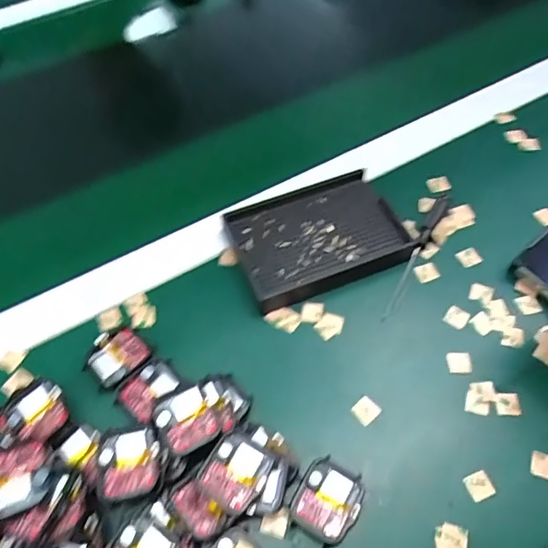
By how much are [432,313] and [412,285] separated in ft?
0.092

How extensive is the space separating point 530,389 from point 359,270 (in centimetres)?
15.0

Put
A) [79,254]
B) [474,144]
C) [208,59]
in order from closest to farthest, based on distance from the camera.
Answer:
[474,144], [79,254], [208,59]

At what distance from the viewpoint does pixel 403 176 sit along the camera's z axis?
1.533ft

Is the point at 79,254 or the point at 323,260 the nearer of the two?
the point at 323,260

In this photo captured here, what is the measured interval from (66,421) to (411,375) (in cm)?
24.3

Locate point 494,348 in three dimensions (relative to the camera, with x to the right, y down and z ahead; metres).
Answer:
(0.165, 0.056, 0.377)

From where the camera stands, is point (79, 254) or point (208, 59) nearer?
point (79, 254)

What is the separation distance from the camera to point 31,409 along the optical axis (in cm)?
33.5

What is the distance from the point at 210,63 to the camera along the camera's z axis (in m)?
0.777

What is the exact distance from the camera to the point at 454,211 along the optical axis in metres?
0.443

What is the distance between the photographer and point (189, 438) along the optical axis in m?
0.315

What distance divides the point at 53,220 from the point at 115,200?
0.221 feet

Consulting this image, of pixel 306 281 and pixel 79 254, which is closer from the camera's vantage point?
pixel 306 281

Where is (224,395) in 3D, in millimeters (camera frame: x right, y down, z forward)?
(-33, 81, 331)

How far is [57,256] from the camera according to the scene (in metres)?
0.547

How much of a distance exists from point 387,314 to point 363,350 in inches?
1.44

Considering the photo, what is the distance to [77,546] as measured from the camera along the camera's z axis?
28.5cm

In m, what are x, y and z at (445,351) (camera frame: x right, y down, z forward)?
(0.128, 0.058, 0.376)

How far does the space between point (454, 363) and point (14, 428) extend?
1.022 feet

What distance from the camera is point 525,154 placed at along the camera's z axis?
48.2cm

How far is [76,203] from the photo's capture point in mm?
521

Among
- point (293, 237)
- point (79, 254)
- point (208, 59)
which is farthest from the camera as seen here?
point (208, 59)
